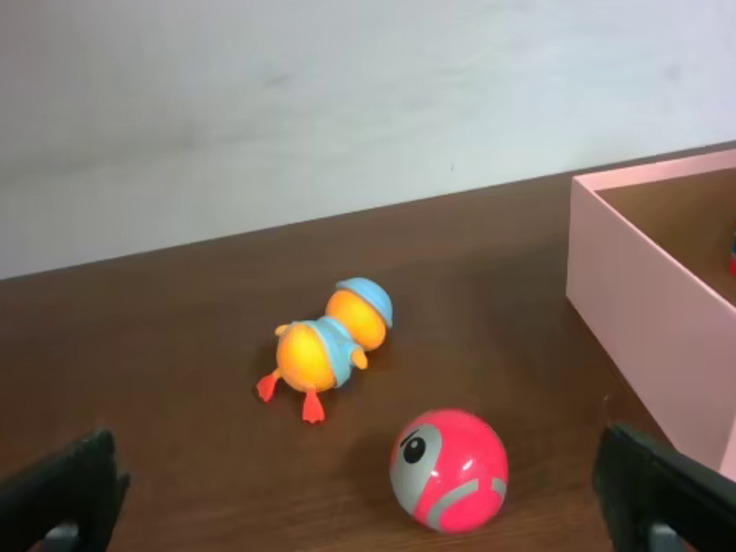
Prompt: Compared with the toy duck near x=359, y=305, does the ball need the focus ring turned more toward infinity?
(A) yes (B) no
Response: (B)

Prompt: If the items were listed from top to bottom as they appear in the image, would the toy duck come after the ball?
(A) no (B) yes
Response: (A)

